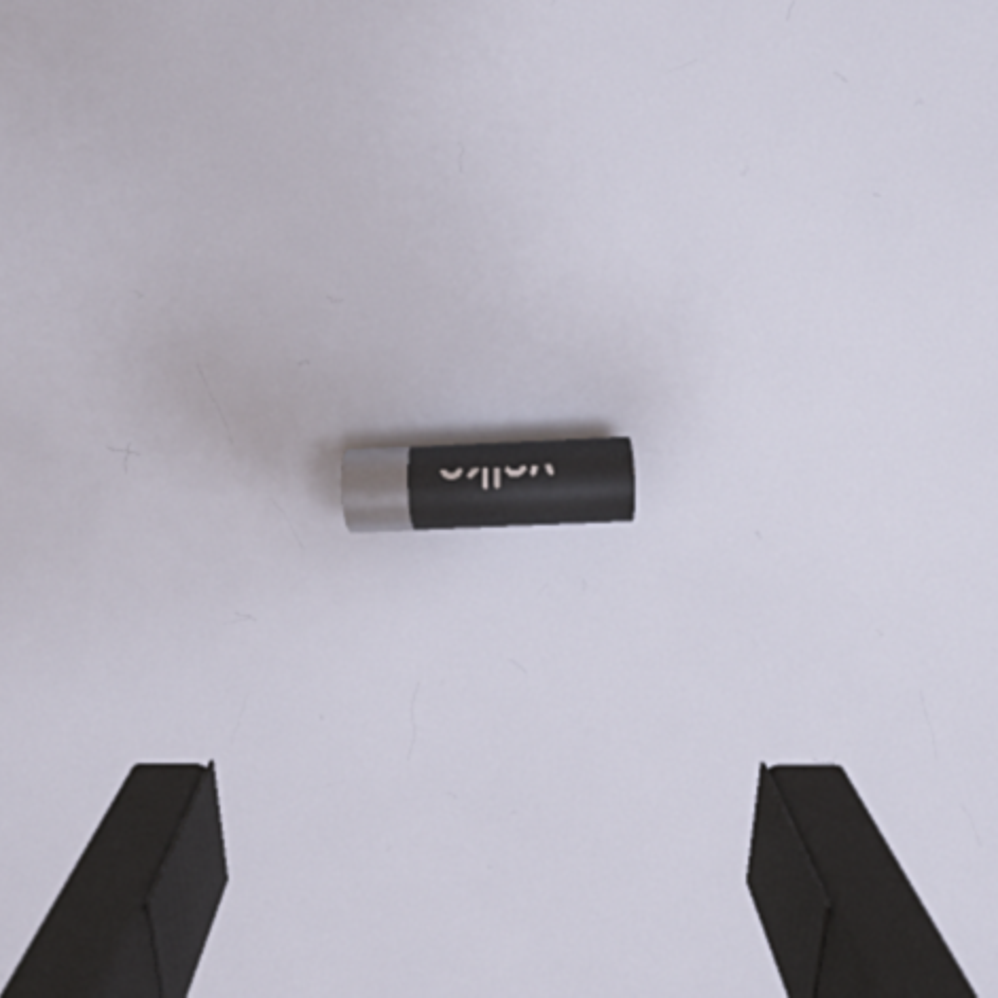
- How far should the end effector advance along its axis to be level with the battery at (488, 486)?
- 9.8 centimetres.
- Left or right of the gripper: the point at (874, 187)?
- Right.
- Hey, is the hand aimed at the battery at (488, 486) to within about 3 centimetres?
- Yes.
